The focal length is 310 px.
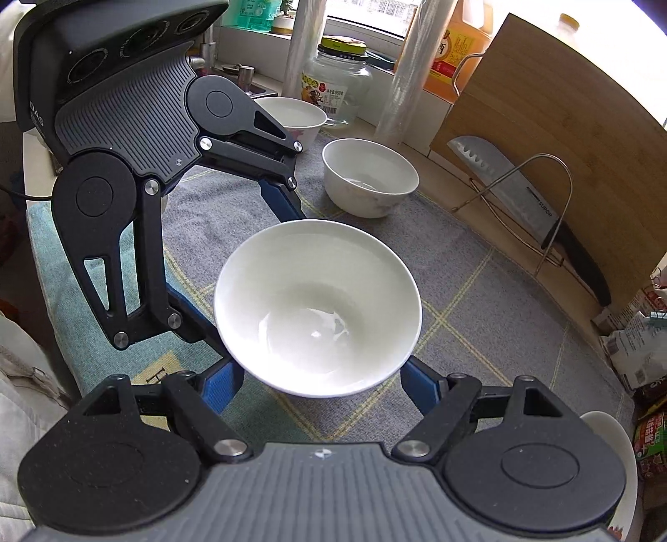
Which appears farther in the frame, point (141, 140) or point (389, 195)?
point (389, 195)

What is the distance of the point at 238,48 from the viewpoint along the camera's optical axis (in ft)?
1.97

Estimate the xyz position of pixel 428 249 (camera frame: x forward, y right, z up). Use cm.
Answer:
(32.8, 11.8, 4.0)

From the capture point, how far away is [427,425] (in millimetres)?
64

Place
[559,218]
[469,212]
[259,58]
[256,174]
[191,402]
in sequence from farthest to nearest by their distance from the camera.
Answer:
[259,58] > [469,212] > [559,218] > [256,174] > [191,402]

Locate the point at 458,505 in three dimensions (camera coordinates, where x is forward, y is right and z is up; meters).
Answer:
(0.038, 0.022, -0.036)

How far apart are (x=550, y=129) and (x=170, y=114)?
0.40 meters

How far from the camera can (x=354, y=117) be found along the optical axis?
475 millimetres

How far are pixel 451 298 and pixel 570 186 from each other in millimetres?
221

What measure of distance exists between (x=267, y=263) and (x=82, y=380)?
0.17 metres

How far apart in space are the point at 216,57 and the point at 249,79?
330 mm

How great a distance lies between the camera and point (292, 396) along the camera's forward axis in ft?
0.68

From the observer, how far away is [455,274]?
0.31m

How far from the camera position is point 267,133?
0.557ft

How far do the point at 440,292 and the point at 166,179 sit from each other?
0.26 metres

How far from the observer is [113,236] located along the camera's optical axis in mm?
108

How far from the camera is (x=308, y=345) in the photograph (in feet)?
0.55

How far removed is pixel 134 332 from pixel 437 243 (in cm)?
31.4

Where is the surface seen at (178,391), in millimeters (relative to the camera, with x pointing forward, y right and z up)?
(82, -43, -32)

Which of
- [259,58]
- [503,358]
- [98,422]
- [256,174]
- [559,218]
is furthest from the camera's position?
[259,58]

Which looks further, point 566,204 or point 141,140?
point 566,204

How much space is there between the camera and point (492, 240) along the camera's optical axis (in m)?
0.37

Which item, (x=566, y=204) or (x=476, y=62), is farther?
(x=476, y=62)
